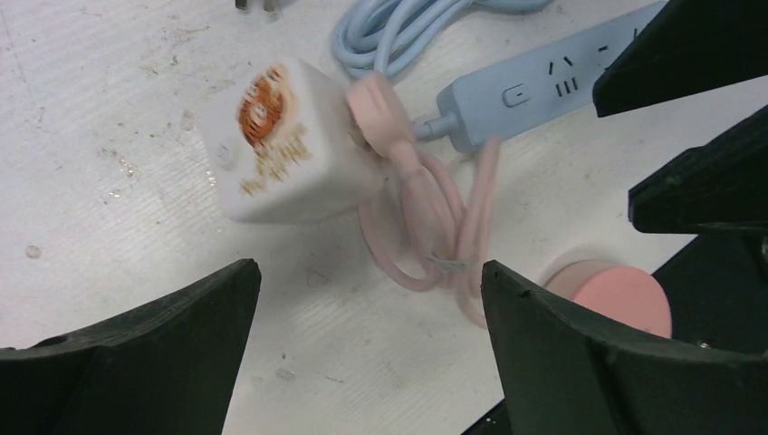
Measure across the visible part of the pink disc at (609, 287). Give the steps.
Actual size ~ 8.1 cm
Endpoints: (560, 269), (670, 311)
Apparent size = sqrt((670 - 560)**2 + (311 - 269)**2) = 118 px
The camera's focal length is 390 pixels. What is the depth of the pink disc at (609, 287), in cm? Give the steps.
Distance from the camera = focal length * actual size / apparent size = 390 * 8.1 / 118 = 26.8 cm
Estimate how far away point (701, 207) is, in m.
0.107
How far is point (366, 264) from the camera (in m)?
0.241
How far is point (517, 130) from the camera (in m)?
0.233
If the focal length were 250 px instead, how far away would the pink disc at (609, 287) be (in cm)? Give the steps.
Distance from the camera = focal length * actual size / apparent size = 250 * 8.1 / 118 = 17.2 cm
